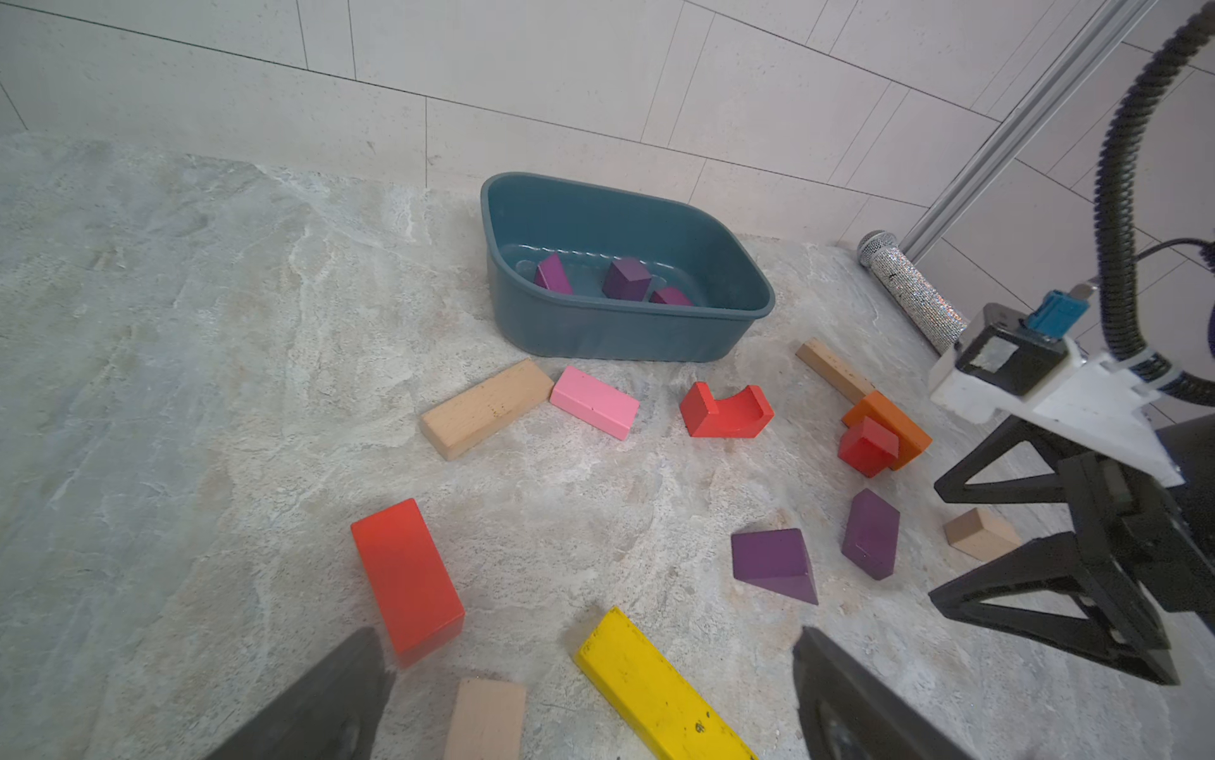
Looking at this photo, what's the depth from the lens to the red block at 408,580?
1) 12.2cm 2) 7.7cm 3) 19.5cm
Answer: 3
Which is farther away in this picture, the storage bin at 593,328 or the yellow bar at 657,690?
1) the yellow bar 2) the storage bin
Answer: 2
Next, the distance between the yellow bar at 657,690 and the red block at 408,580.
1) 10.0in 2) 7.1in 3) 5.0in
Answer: 3
